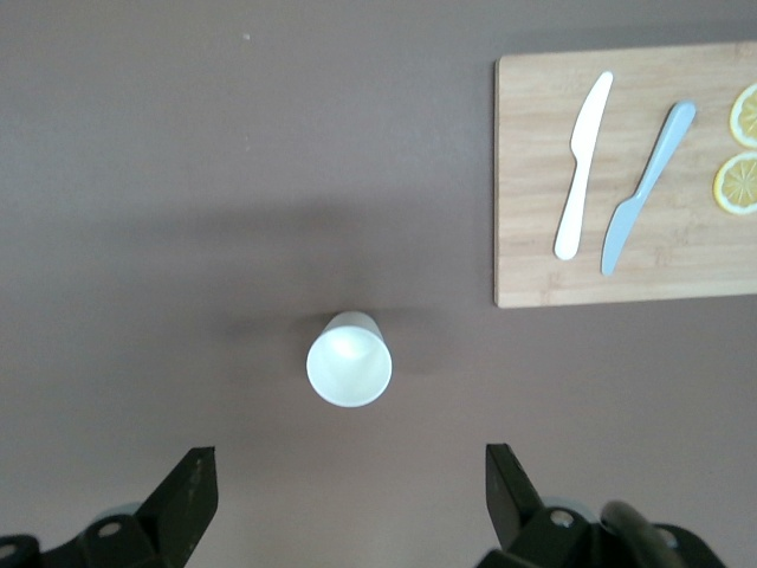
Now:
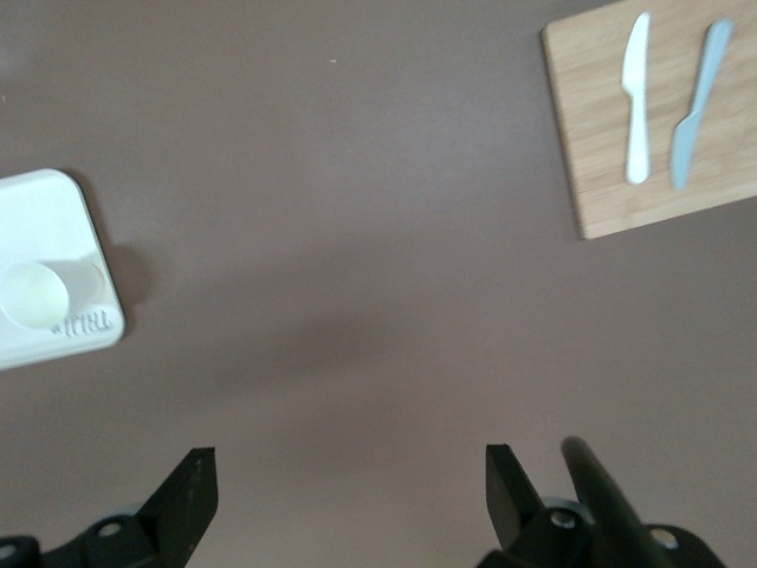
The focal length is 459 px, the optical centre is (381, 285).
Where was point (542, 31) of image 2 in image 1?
[495, 62]
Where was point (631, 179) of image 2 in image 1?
[558, 253]
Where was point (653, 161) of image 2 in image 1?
[585, 238]
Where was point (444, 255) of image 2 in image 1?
[337, 291]
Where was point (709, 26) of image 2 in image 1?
[673, 104]
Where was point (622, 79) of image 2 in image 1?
[571, 140]
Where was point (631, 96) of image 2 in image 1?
[576, 161]
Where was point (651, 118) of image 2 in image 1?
[592, 191]
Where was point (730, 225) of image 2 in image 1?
[651, 322]
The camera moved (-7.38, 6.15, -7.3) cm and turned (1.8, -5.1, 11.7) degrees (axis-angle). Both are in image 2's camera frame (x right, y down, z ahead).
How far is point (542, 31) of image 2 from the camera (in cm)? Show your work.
In image 1: (495, 62)
Lens distortion: small
Without the rotation = (495, 62) rotated by (-1.8, 5.1, -11.7) degrees = (490, 52)
Disparity in x = 490 - 542 = -52 px
Pixels from centre = 490 - 381 = 109 px
Depth = (focal length · move right - pixels from centre · move ahead) / disparity = (459 · (-7.38) - 109 · (-7.3)) / (-52) = (-3387.42 - (-795.7)) / (-52) = -2591.72 / (-52) = 49.8 cm
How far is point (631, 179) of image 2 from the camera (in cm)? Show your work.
In image 1: (558, 253)
Lens distortion: small
Without the rotation = (558, 253) rotated by (-1.8, 5.1, -11.7) degrees = (597, 226)
Disparity in y = 226 - 179 = 47 px
Pixels from centre = 226 - 285 = -59 px
Depth = (focal length · move down - pixels from centre · move ahead) / disparity = (459 · 6.15 - (-59) · (-7.3)) / 47 = (2822.85 - 430.7) / 47 = 2392.15 / 47 = 50.9 cm
